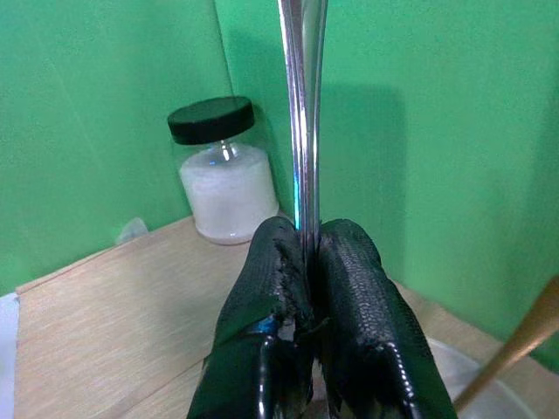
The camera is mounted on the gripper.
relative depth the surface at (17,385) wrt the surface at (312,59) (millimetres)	219
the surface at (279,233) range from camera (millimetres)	81
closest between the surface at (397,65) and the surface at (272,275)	surface at (272,275)
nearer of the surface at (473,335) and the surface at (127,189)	surface at (473,335)
